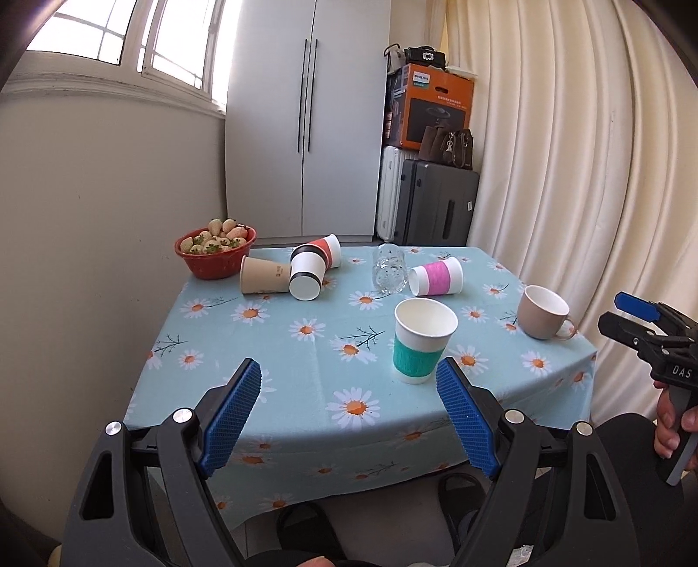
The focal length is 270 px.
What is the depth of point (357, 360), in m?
0.358
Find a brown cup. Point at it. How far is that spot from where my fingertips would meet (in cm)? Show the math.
Where the fingertips would meet: at (350, 361), depth ≈ 13.1 cm
Brown cup: at (260, 276), depth ≈ 44.9 cm
Ahead = object depth - fingertip depth = 44.9 - 13.1 = 31.8 cm
Right of the fingertips ≈ -15.5 cm
Down from the fingertips ≈ -6.1 cm
Total distance = √(ahead² + right² + down²) = √(31.8² + (-15.5)² + (-6.1)²) = 35.9 cm
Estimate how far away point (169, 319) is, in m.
0.388
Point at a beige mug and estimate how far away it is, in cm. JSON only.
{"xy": [541, 313], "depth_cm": 37.3}
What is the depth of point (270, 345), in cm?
36.9
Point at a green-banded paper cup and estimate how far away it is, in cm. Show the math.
Pixel: (425, 326)
Edge pixels: (424, 381), (426, 298)
Apparent size = √((426 - 424)² + (381 - 298)²) = 83 px
Physical size ≈ 10.5 cm
Depth = focal length · physical size / apparent size = 270 · 10.5 / 83 = 34.2 cm
